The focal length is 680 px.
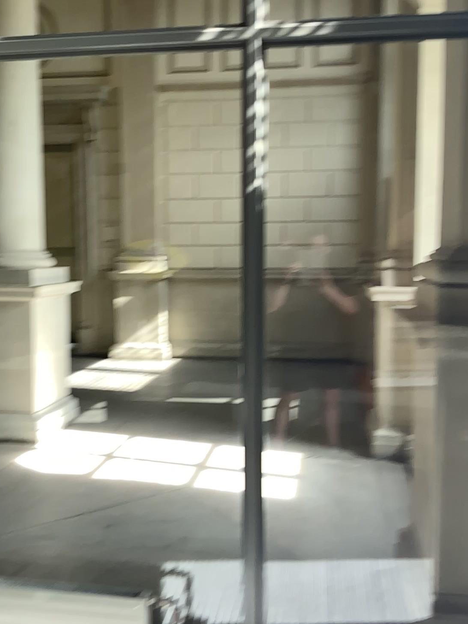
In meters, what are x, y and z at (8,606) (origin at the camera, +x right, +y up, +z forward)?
(-0.82, -1.07, 2.49)

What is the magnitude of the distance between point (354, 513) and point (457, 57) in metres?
2.59

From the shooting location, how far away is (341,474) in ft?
16.1

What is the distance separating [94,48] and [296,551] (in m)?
2.62

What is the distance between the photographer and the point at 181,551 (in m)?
3.58

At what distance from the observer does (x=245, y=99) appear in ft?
7.59

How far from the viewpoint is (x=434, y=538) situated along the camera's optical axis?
2.72 m

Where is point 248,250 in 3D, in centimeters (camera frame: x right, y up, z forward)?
(5, 22, 239)

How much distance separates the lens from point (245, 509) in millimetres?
3350

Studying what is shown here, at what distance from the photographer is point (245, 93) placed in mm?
2305

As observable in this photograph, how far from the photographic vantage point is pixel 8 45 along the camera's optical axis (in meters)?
2.37

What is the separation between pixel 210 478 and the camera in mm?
4701

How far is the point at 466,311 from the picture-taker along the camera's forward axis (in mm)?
2661

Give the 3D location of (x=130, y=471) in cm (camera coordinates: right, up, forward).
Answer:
(-73, -112, 480)
